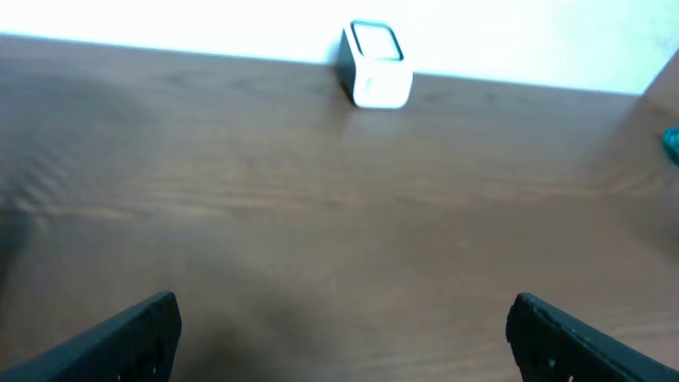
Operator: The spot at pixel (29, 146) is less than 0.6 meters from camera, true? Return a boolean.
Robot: True
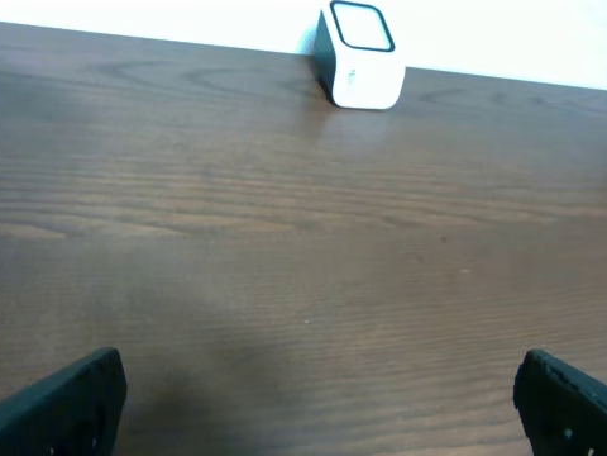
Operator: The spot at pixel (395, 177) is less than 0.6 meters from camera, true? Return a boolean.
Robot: True
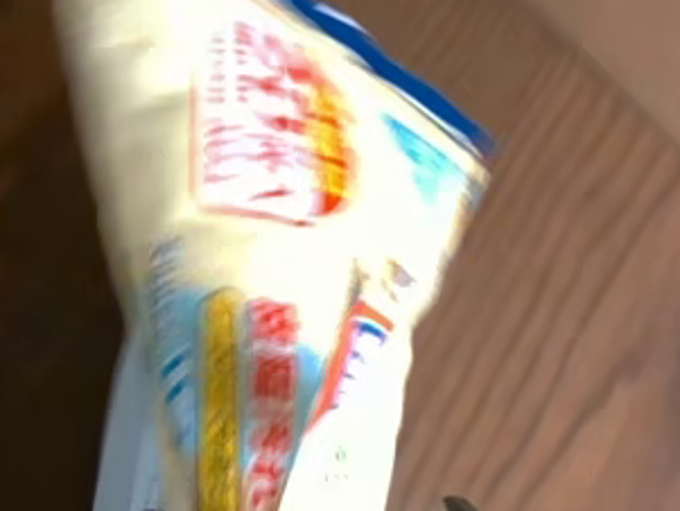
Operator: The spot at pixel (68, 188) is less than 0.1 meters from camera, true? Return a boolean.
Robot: False
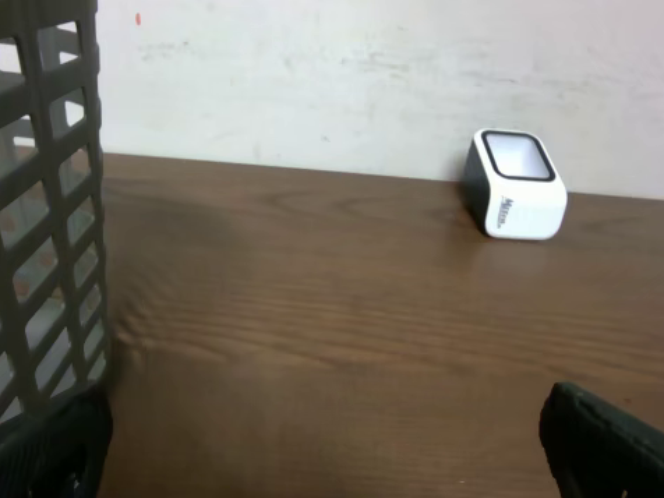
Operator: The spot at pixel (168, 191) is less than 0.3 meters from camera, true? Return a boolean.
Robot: False
